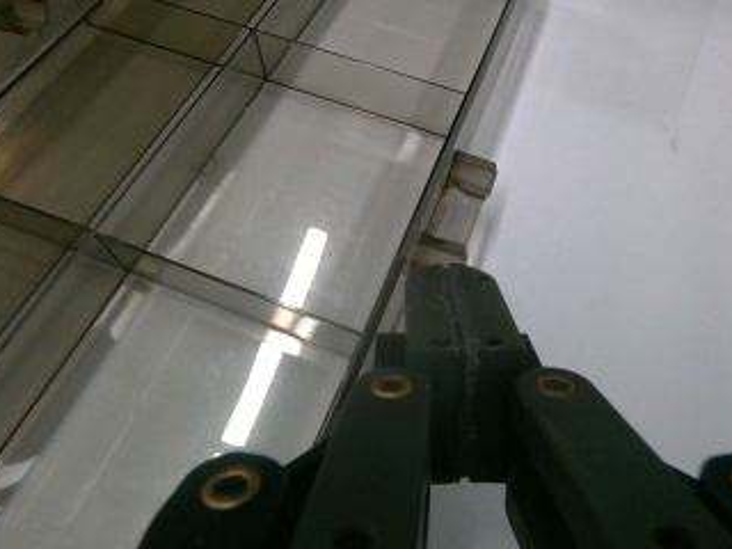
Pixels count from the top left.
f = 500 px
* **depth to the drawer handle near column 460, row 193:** 10 cm
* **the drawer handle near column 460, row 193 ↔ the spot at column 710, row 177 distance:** 9 cm
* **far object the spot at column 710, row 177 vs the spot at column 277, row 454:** the spot at column 710, row 177
